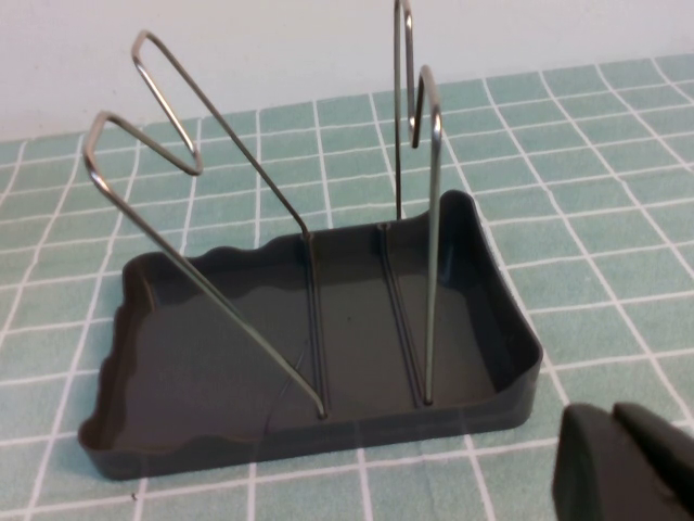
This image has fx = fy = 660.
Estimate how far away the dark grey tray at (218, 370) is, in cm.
33.5
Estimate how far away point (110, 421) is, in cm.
31.8
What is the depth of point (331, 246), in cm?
39.9
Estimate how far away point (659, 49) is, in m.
0.59
